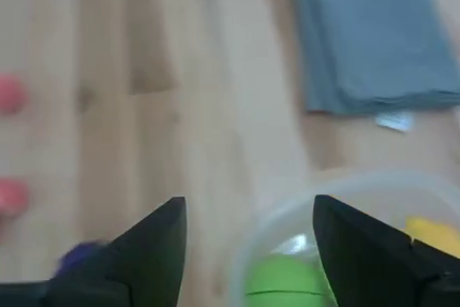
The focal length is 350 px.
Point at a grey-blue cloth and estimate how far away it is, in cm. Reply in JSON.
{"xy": [382, 68], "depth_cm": 28.0}
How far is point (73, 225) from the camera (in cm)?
25.4
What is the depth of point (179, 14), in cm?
31.2
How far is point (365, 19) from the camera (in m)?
0.30
